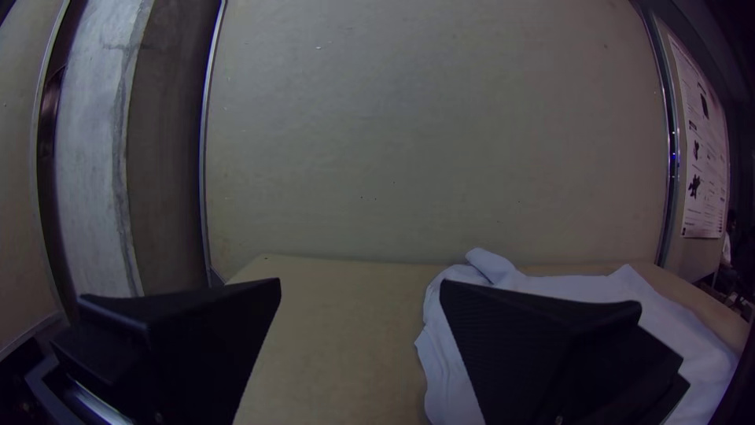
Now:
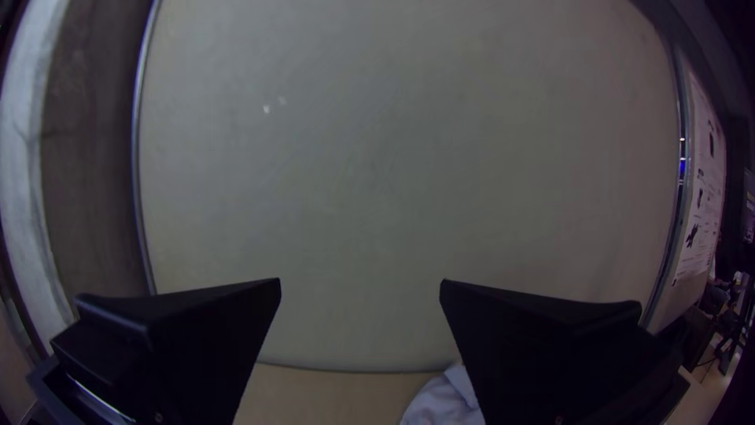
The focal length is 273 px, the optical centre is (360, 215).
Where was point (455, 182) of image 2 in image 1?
[457, 86]
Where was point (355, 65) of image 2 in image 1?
[381, 13]
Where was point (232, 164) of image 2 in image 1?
[293, 73]
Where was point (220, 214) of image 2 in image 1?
[279, 108]
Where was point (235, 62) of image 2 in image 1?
[298, 10]
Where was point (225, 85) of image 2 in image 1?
[290, 24]
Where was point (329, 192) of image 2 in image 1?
[365, 89]
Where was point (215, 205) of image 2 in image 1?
[276, 102]
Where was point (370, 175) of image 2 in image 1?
[394, 78]
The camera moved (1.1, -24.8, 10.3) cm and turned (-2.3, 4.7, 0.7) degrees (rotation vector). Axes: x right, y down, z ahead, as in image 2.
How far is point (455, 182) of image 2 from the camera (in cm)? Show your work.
Match in image 1: (457, 86)
Lens distortion: too large to triangulate
Depth ≈ 41.2 cm
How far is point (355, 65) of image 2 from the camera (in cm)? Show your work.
Match in image 1: (381, 13)
Lens distortion: too large to triangulate
Depth ≈ 36.4 cm
